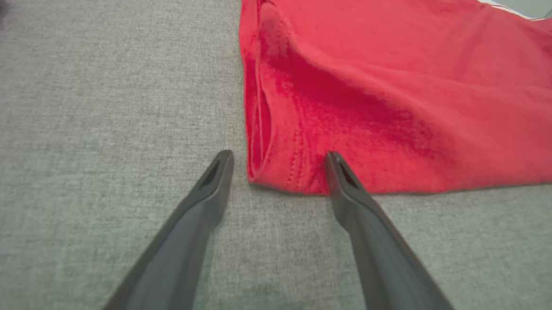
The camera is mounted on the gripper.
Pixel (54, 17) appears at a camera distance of 0.125 m.
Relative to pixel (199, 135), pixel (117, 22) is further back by 0.028 m.
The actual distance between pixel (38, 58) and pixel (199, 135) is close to 0.097 m.
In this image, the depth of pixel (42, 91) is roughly 0.099 m.
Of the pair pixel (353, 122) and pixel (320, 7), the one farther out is pixel (320, 7).
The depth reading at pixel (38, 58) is 0.108 m.
